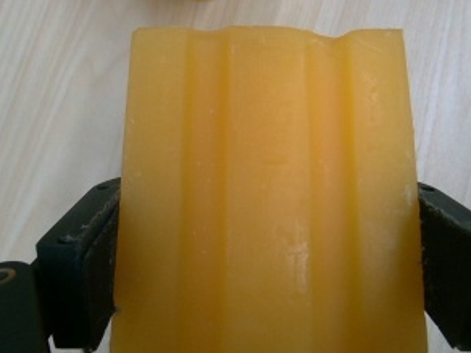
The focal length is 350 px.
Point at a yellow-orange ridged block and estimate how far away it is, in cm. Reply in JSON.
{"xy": [268, 268], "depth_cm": 7.3}
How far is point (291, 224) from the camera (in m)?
0.074
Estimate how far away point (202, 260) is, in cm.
7.4
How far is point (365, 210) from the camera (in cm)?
7.5
